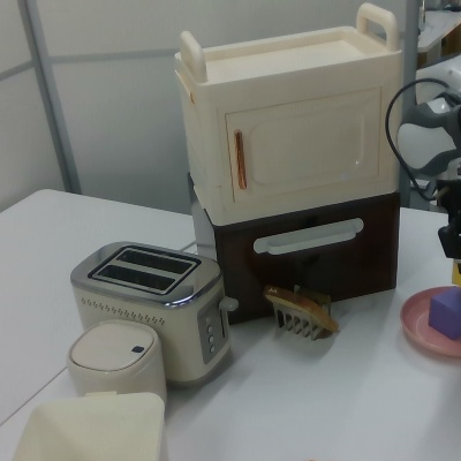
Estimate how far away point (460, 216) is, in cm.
113.1
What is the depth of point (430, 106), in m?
0.964
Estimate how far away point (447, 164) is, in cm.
96.6
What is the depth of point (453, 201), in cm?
112.2
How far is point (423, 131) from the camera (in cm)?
94.5
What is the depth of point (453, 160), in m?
0.968
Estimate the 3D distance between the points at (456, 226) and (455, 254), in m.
0.046
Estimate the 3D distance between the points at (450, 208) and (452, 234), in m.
0.046
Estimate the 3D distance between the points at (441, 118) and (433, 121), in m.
0.017
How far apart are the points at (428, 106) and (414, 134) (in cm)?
4.5
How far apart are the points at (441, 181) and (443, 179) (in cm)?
0.6
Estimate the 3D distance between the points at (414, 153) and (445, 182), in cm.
17.3
